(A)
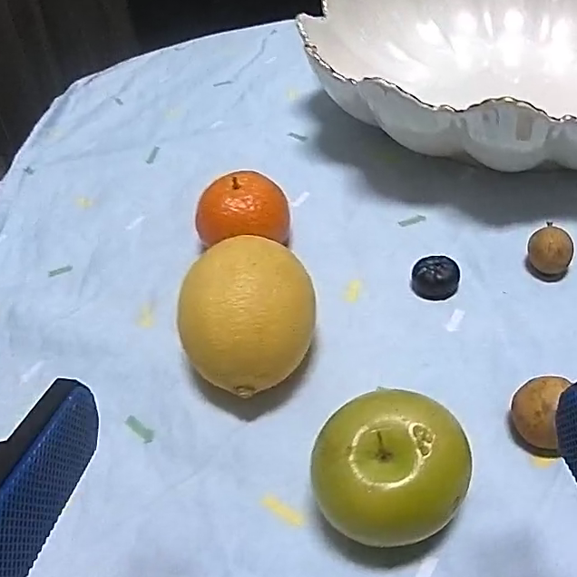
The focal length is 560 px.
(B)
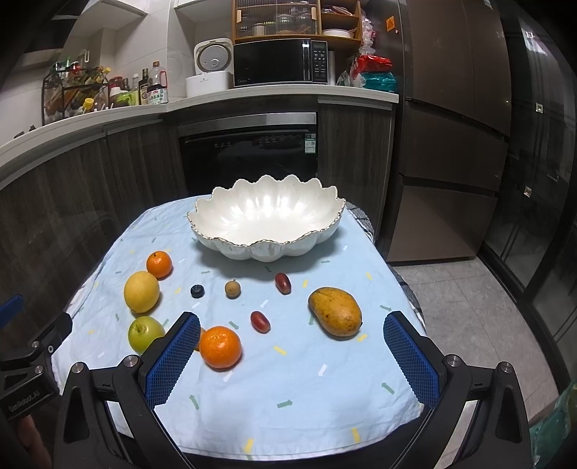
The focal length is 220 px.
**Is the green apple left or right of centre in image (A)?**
right

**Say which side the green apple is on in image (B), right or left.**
left

